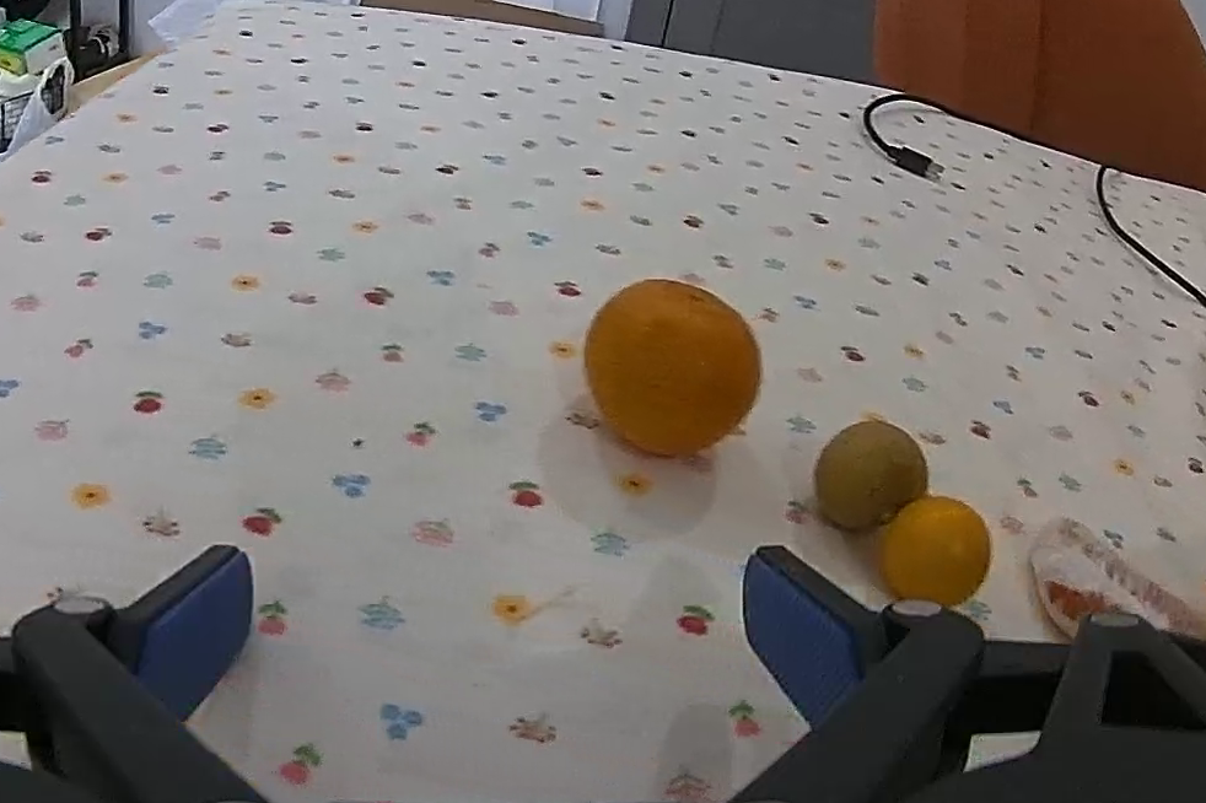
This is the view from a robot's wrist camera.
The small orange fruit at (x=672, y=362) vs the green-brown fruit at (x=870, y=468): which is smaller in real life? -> green-brown fruit
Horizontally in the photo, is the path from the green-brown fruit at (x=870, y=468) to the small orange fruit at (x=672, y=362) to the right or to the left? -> left
